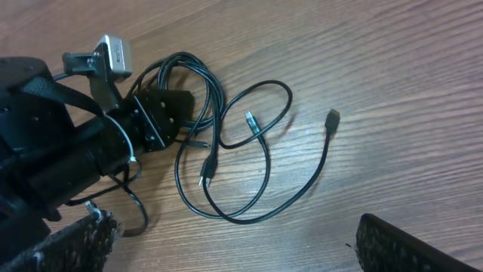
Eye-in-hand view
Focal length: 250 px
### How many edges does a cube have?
A cube has 12 edges.

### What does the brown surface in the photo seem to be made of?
Wood or wood-look material

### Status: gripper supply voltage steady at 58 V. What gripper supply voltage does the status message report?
The reported supply voltage is 58 V.

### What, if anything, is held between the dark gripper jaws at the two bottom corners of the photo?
Nothing is held between those jaws.

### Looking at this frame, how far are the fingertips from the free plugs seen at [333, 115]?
24.1 cm

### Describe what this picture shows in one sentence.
A black mechanical arm or gripper reaches in from the left beside a loose tangle of thin black cables on a brown wood-grain surface, with dark gripper jaws at the bottom corners.

